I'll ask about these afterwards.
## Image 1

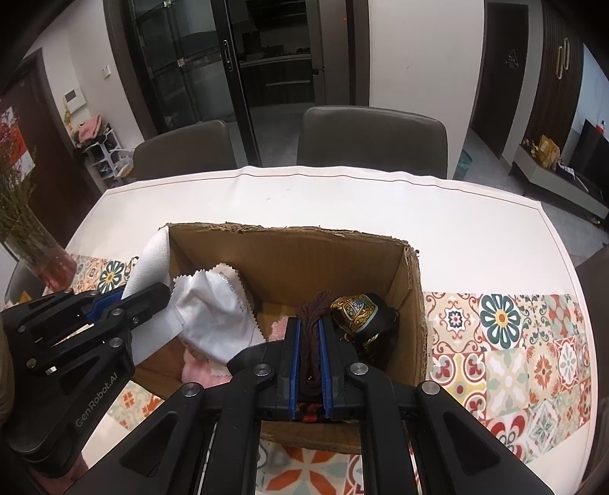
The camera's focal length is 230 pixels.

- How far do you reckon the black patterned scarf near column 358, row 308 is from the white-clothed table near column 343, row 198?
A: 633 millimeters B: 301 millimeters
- B
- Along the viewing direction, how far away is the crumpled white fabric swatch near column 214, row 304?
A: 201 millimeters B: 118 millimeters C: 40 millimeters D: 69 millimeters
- A
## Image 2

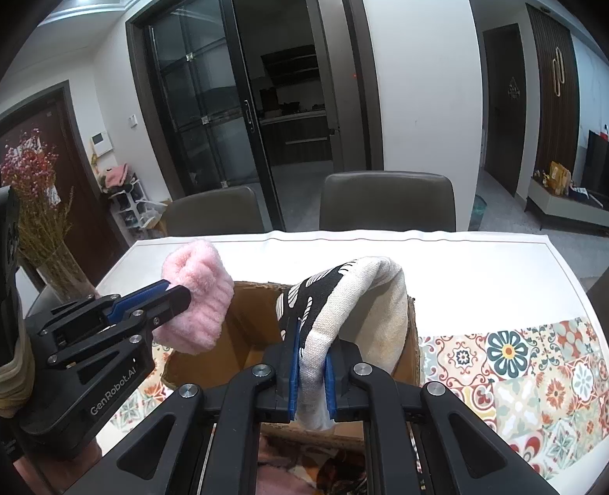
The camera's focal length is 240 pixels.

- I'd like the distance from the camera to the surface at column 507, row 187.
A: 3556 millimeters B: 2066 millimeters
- B
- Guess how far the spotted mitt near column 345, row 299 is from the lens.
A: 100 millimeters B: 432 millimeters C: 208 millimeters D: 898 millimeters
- A
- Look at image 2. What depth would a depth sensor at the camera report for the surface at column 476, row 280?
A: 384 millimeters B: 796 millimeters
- A
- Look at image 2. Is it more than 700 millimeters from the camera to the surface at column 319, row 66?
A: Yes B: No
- A
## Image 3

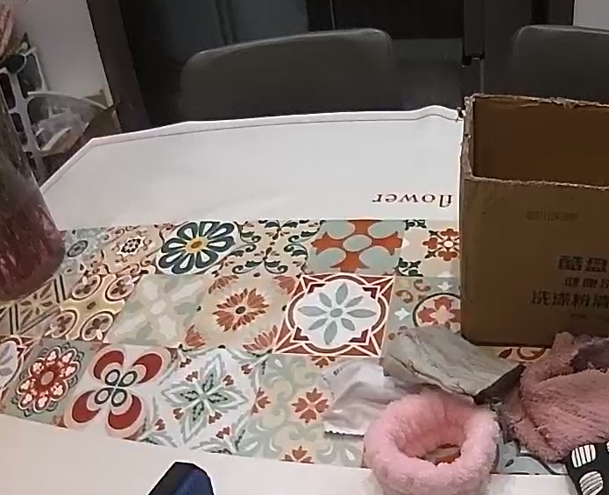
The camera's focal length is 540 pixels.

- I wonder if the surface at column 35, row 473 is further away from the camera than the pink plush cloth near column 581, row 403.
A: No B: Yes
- B
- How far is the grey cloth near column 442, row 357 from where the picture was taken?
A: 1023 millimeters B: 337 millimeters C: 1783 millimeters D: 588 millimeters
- B
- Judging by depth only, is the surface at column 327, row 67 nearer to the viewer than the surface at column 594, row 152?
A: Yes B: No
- B
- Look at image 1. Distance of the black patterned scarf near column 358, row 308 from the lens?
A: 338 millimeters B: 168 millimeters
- B
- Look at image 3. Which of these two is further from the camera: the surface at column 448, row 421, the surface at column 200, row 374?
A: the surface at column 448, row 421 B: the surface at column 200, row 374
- B
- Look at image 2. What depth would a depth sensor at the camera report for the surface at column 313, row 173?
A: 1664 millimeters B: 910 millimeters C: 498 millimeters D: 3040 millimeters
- D
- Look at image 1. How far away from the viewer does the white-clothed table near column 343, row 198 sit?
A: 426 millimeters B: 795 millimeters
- A
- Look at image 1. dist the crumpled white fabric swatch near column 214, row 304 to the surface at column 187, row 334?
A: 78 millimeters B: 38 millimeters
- B
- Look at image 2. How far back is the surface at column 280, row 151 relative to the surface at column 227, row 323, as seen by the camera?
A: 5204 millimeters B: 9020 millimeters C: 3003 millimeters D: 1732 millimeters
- C
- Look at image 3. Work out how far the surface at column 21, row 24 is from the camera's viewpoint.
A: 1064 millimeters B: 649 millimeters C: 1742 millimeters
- C
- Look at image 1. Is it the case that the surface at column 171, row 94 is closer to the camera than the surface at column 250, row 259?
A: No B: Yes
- A
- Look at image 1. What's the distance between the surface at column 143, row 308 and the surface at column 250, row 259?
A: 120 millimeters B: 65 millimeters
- A
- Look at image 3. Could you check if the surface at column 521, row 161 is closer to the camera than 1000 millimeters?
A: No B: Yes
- B
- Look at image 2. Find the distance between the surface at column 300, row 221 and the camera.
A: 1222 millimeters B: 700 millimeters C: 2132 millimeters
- C
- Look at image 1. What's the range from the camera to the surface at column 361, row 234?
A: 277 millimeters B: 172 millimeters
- B
